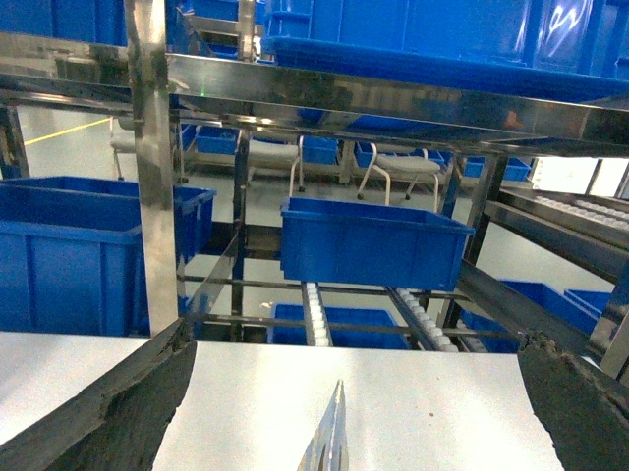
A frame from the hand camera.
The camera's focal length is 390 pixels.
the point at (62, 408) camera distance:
2.7 inches
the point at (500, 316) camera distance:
35.9 inches
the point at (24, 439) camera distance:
2.5 inches
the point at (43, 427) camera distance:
2.6 inches
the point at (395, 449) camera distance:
16.1 inches
